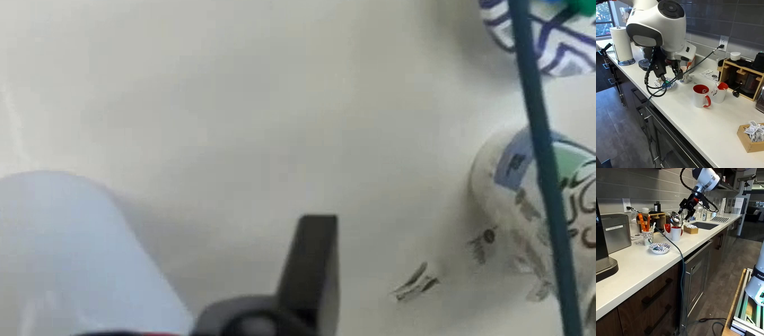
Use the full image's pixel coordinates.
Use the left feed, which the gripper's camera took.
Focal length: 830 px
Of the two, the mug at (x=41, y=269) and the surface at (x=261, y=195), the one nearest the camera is the mug at (x=41, y=269).
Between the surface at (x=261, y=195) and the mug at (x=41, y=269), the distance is thirteen centimetres.
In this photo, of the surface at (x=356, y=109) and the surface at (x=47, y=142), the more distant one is the surface at (x=356, y=109).
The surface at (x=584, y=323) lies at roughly thirty-seven centimetres from the camera.
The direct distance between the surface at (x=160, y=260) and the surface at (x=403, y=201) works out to thirteen centimetres.
